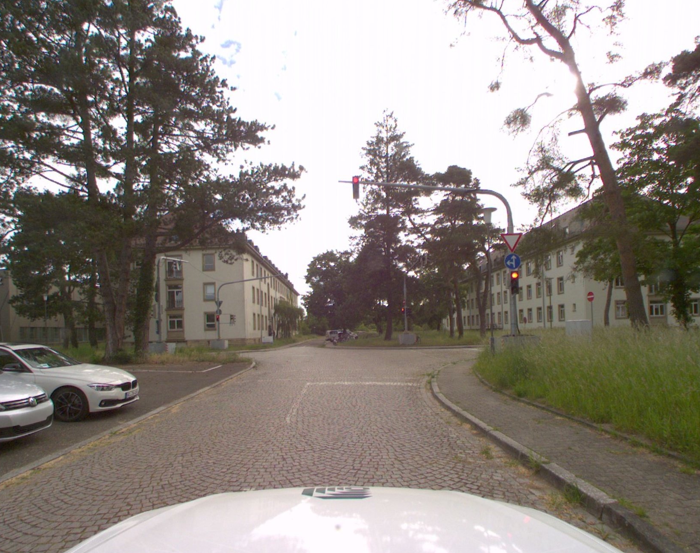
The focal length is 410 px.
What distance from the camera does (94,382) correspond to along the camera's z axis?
24.4ft

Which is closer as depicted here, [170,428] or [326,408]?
[170,428]

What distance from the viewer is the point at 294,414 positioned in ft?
24.4

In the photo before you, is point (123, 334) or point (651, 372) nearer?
point (651, 372)

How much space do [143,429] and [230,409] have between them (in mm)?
1756

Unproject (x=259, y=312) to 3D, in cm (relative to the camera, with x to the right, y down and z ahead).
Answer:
(-1272, 500, 5652)

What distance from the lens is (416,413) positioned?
7.70m

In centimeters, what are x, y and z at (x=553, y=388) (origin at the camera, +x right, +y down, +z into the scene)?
(353, 196, 724)

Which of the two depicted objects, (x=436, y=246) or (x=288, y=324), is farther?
(x=288, y=324)

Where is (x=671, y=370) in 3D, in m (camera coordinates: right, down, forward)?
(4.49, 1.31, 5.93)

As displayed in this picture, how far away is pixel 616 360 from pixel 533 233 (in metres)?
14.1

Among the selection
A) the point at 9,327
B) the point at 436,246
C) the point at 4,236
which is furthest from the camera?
the point at 9,327

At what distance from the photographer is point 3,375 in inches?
238

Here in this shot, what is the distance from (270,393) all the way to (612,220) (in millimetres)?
14676

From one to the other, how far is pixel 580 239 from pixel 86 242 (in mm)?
19065

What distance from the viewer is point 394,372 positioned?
1511cm

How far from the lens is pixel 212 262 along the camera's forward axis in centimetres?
5502

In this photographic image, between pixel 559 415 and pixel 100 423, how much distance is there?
26.2 feet

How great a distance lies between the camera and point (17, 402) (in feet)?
17.9

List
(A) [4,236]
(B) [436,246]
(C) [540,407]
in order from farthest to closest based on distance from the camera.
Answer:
(B) [436,246] > (A) [4,236] > (C) [540,407]

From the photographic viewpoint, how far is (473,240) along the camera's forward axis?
34701 mm

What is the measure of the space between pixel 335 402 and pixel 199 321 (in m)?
43.2

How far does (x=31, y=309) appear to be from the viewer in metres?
38.5
